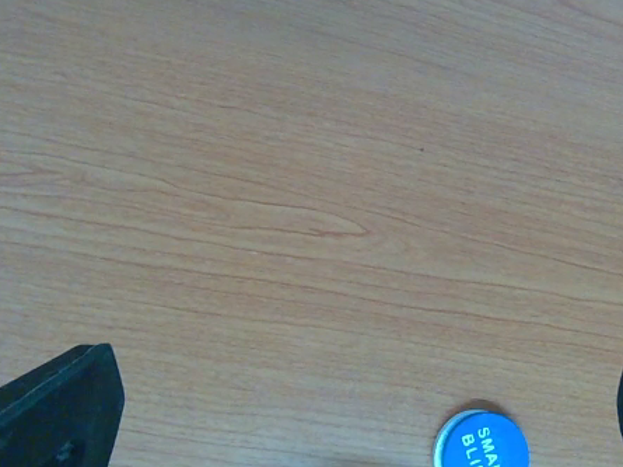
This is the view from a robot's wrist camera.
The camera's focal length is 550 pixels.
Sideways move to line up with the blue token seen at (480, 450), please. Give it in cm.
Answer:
5.7 right
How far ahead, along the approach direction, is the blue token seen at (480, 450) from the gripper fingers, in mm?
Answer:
123
